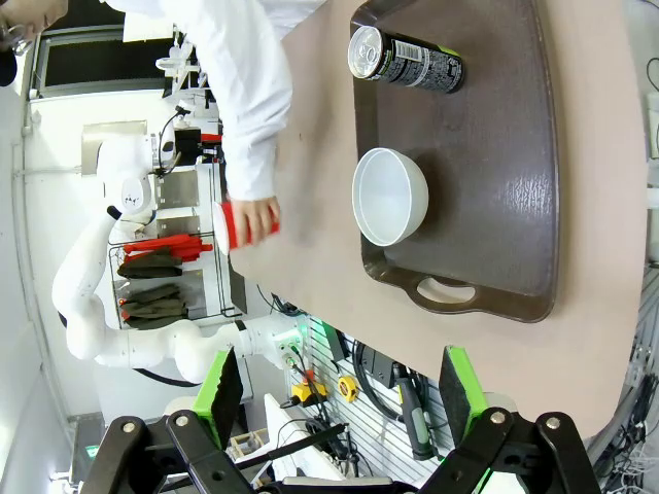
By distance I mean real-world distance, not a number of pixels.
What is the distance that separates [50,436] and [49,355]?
1.033 meters

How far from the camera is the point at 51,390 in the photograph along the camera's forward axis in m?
3.528

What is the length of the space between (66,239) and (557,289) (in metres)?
4.688

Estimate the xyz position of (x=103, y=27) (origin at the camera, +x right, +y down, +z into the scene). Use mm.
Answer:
(-2847, -2854, 3426)

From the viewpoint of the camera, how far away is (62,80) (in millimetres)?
3341

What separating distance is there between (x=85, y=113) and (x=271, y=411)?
162.23 inches

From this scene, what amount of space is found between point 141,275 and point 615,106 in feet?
13.763

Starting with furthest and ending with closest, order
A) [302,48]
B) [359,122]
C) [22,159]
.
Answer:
1. [22,159]
2. [302,48]
3. [359,122]

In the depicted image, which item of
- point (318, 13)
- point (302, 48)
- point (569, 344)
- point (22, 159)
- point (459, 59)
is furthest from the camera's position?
point (22, 159)

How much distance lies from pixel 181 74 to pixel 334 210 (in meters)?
2.986

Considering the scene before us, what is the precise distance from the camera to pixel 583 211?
0.267 m

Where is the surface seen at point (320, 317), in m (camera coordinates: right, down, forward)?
(-0.019, 0.123, 0.721)

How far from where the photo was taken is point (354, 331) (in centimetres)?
61.6

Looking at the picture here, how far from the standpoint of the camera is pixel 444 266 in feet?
1.385

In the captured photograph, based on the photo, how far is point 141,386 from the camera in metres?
3.902

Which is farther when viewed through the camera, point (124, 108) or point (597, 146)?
point (124, 108)

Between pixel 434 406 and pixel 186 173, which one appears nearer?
pixel 434 406

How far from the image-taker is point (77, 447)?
375.1 cm

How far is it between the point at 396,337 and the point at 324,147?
0.336 metres

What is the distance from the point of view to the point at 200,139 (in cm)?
76.9

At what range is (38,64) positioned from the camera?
3127 mm

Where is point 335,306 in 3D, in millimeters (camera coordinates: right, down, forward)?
(8, 92, 661)

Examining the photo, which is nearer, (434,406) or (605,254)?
(605,254)
